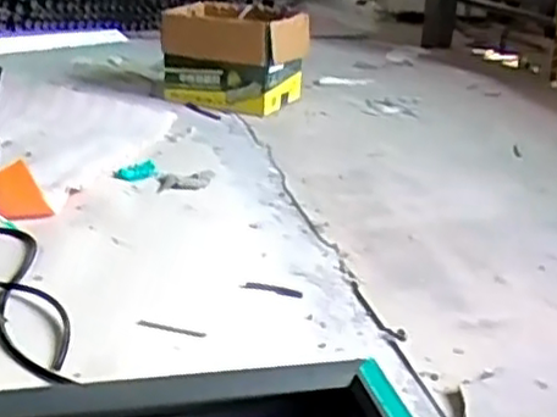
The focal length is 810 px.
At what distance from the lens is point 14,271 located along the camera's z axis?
118.1 centimetres

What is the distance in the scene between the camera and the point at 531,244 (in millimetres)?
1446

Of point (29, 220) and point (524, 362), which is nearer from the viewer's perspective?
point (524, 362)

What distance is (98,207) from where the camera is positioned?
4.731 ft

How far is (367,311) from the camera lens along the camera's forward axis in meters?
1.179

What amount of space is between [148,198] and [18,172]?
0.818 ft

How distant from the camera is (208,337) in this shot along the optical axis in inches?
41.72

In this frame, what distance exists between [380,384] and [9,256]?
0.631 meters

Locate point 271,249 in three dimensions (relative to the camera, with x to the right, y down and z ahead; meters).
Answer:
(-0.011, 0.069, 1.360)

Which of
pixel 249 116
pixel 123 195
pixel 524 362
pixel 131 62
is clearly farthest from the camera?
pixel 131 62

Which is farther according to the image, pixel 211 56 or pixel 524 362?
pixel 211 56

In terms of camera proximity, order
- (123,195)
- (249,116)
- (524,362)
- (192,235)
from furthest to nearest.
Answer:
(249,116) > (123,195) > (192,235) > (524,362)

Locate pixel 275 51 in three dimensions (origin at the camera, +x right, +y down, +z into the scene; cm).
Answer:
(-0.8, -39.8, 205.1)

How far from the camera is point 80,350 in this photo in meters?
1.019

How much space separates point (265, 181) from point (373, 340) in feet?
2.164

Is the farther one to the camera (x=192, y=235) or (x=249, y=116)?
(x=249, y=116)

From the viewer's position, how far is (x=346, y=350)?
3.551 feet

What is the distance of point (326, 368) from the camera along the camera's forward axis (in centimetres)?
90.1

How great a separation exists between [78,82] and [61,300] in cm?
144.3

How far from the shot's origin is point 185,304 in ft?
3.674

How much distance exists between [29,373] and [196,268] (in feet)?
1.102

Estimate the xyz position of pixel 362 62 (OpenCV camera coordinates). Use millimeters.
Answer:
(289, -506, 2813)

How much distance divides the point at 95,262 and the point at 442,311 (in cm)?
52.8
